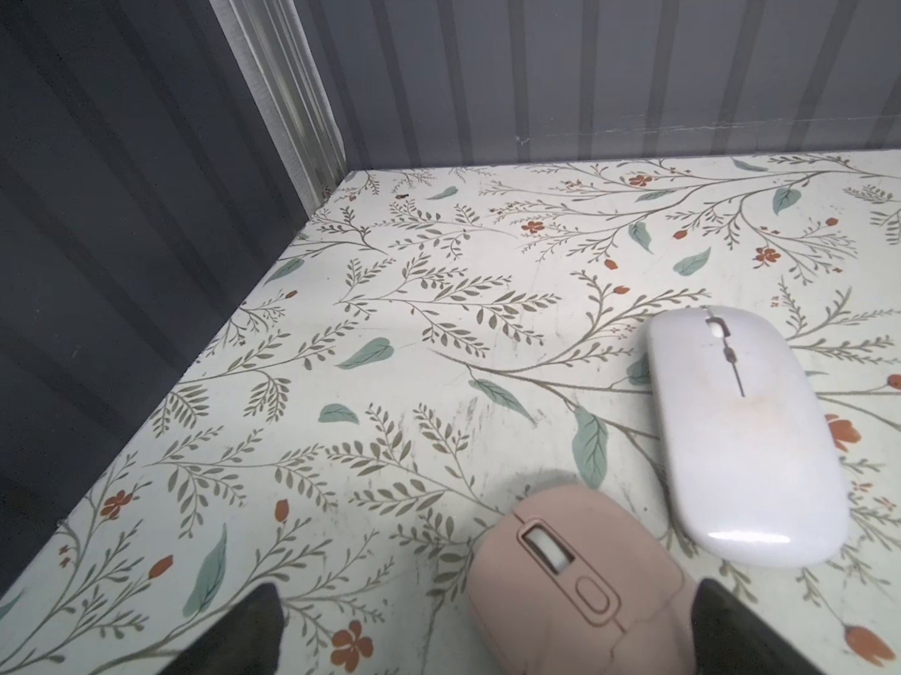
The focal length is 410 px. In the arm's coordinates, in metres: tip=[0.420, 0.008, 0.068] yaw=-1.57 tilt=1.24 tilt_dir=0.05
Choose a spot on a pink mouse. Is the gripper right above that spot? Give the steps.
Pink mouse: at (583, 612)
Spot straight below the gripper: (497, 633)
Gap right in the picture: about 0.024 m
Gap up in the picture: about 0.003 m
Picture right, in the arm's axes = (cos(yaw), sin(yaw)) = (cos(-1.57), sin(-1.57)) = (0.001, -1.000)
Picture up, in the arm's axes = (-sin(yaw), cos(yaw)) = (1.000, 0.001)
Move = gap right * picture right + gap up * picture up = 0.024 * (0.001, -1.000) + 0.003 * (1.000, 0.001) = (0.003, -0.024) m
Target = tip + move = (0.420, 0.008) + (0.003, -0.024) = (0.423, -0.016) m
Length of the move = sqrt(0.003^2 + (-0.024)^2) = 0.024 m
Lined up (within 0.02 m)? 0.024 >= 0.02, so no
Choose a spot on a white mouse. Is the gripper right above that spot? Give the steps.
White mouse: at (742, 432)
Spot straight below the gripper: (497, 633)
Gap right in the picture: about 0.090 m
Gap up in the picture: about 0.057 m
Picture right, in the arm's axes = (cos(yaw), sin(yaw)) = (cos(-1.57), sin(-1.57)) = (0.001, -1.000)
Picture up, in the arm's axes = (-sin(yaw), cos(yaw)) = (1.000, 0.001)
Move = gap right * picture right + gap up * picture up = 0.090 * (0.001, -1.000) + 0.057 * (1.000, 0.001) = (0.057, -0.090) m
Target = tip + move = (0.420, 0.008) + (0.057, -0.090) = (0.477, -0.082) m
Length of the move = sqrt(0.057^2 + (-0.090)^2) = 0.107 m
Lined up (within 0.02 m)? 0.107 >= 0.02, so no
